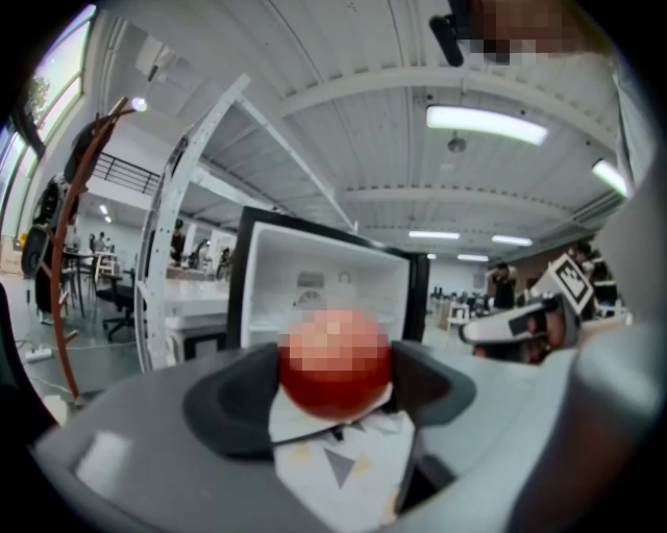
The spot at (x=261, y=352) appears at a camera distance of 6.7 cm.
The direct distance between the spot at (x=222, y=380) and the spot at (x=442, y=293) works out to 555.4 cm.
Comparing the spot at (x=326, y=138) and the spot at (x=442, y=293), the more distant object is the spot at (x=442, y=293).
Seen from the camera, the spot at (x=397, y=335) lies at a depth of 38.6 cm.
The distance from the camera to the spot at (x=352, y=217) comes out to 396.9 cm.
